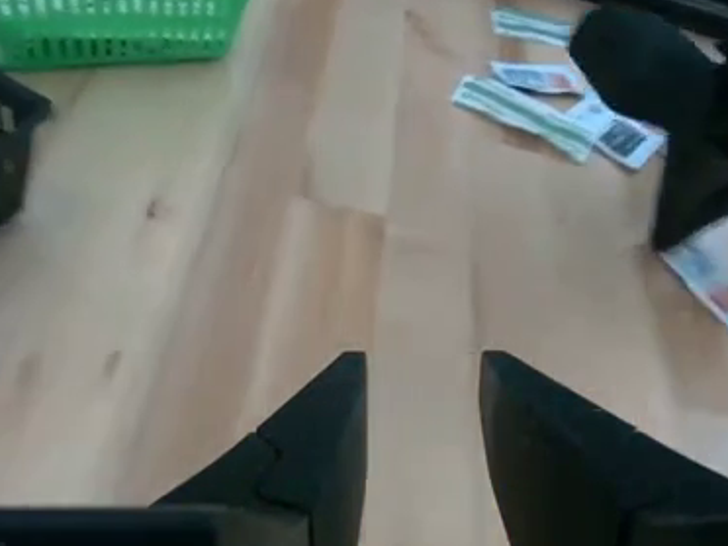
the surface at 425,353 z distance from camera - 26.5 cm
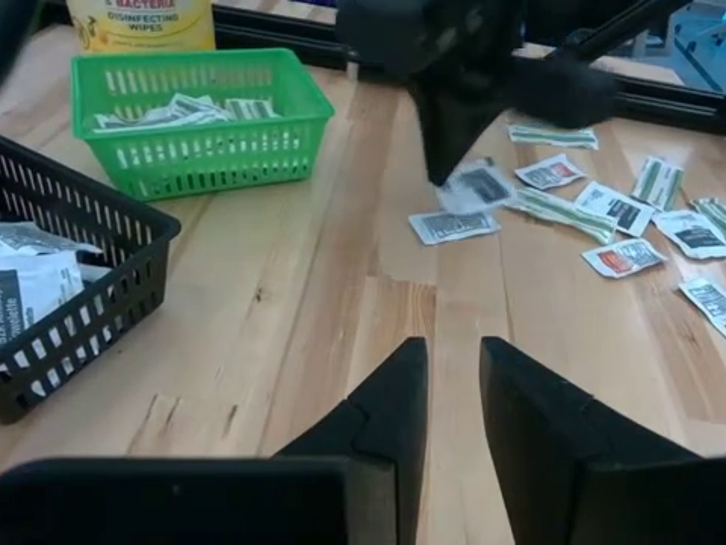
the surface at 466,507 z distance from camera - 20.9 cm
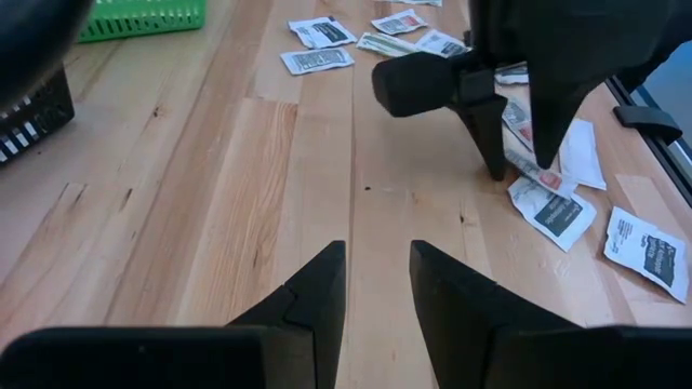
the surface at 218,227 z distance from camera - 21.0 cm
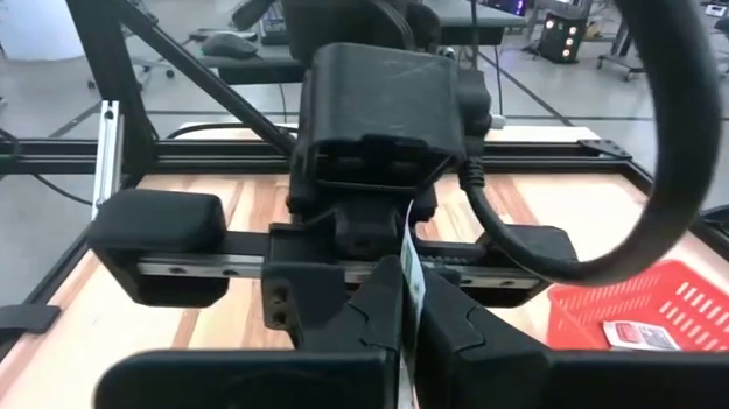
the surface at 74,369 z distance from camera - 29.5 cm
